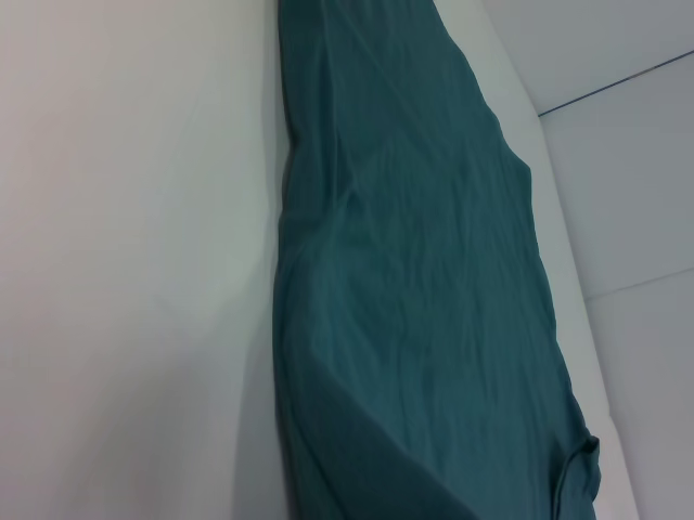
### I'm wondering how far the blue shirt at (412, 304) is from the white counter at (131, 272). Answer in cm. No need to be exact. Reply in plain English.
Somewhere around 21 cm.

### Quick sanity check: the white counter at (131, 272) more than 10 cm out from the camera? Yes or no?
yes

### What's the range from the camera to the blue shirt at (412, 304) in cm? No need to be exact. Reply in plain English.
The depth is 38 cm.

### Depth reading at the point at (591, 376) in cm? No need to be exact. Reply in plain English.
I'd estimate 84 cm.

